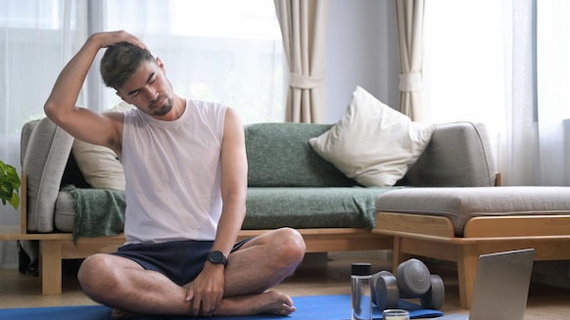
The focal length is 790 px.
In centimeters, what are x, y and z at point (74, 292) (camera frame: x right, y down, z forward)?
(-90, 57, 338)

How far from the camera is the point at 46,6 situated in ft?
15.2

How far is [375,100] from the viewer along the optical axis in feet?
14.6

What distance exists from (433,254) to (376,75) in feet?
7.93

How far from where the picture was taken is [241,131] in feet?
8.56

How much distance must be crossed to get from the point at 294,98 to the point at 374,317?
8.49ft

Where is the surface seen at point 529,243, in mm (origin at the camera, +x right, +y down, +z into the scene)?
(921, 314, 2967)

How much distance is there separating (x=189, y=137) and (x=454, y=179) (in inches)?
72.2

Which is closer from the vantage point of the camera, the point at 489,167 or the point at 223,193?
the point at 223,193

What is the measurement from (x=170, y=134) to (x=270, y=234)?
18.0 inches

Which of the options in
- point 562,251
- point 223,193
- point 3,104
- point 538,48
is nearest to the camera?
point 223,193

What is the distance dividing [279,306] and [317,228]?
110 centimetres

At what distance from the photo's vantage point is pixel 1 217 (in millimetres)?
4525

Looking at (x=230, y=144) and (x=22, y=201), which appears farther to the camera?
(x=22, y=201)

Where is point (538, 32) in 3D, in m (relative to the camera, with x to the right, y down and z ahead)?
(1.19, -0.60, 3.71)

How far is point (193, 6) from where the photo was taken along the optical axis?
491cm

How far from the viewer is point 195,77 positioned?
4.88 metres

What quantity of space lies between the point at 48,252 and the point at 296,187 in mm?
1423

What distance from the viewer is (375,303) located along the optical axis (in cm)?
281

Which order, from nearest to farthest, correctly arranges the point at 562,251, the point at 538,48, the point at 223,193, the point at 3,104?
1. the point at 223,193
2. the point at 562,251
3. the point at 538,48
4. the point at 3,104

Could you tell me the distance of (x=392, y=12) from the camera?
5320 millimetres

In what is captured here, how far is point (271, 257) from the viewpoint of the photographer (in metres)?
2.47

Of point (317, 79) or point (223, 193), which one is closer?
point (223, 193)
